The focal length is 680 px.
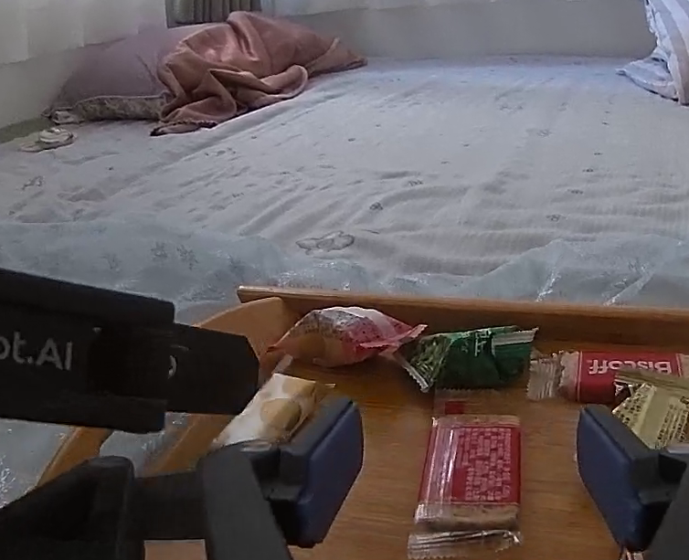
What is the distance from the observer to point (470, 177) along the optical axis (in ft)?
2.068

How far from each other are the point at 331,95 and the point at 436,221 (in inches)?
29.50

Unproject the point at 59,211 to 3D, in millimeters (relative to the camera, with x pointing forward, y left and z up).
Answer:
(684, 308, 69)

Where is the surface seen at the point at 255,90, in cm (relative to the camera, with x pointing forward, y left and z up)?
(113.7, 16.0, 32.0)

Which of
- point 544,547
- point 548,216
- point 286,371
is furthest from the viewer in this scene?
point 548,216

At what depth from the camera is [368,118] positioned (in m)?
0.984

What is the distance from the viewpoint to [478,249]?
0.455 m

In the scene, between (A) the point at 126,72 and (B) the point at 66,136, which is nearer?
(B) the point at 66,136

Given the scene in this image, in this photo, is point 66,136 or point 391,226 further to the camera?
point 66,136

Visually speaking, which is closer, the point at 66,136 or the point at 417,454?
the point at 417,454

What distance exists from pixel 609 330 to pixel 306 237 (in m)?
0.271

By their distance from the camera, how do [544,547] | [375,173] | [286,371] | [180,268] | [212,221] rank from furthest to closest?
1. [375,173]
2. [212,221]
3. [180,268]
4. [286,371]
5. [544,547]

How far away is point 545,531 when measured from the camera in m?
0.214

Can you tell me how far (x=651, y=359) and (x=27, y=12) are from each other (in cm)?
128.1

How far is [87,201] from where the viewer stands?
70.2 cm

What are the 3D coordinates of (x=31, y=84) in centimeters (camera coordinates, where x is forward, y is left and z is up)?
(125.5, 65.6, 38.2)

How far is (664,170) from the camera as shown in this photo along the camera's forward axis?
2.067 ft

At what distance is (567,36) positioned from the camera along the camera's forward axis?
1493 millimetres

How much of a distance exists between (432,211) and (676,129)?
1.535ft

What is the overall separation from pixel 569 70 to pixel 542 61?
0.146 meters

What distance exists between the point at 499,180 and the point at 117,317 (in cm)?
52.6

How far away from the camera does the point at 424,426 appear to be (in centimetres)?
27.8

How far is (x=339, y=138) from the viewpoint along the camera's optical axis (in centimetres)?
87.1
